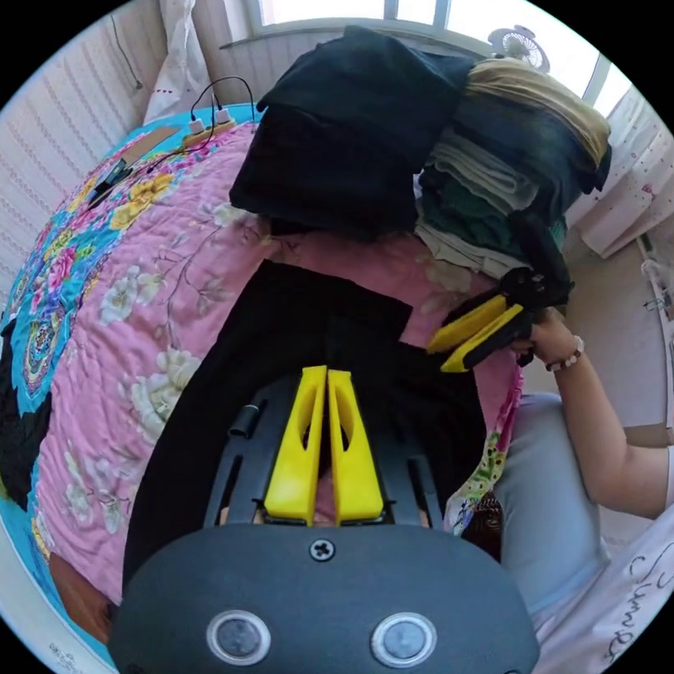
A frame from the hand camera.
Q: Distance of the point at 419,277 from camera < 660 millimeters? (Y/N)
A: Y
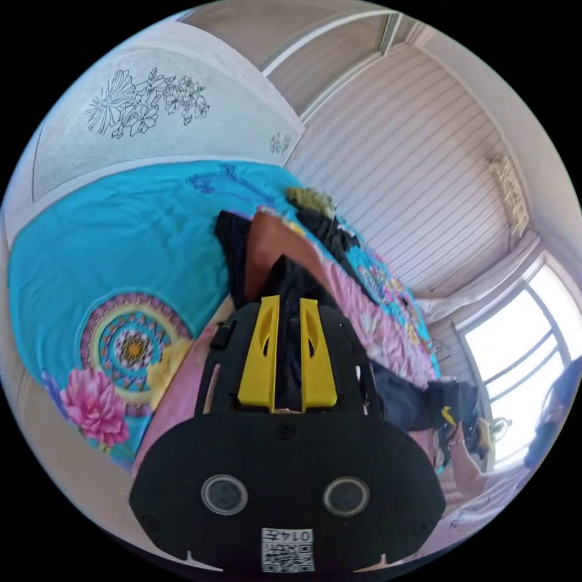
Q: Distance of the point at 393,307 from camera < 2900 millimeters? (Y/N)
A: Y
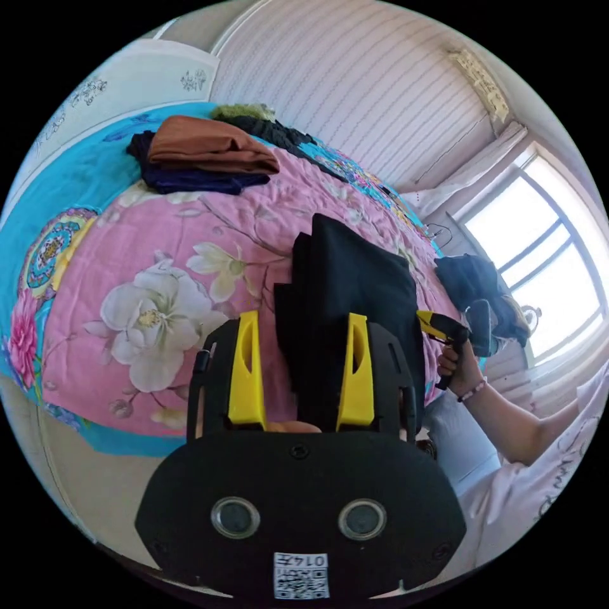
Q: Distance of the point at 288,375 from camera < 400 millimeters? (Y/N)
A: Y
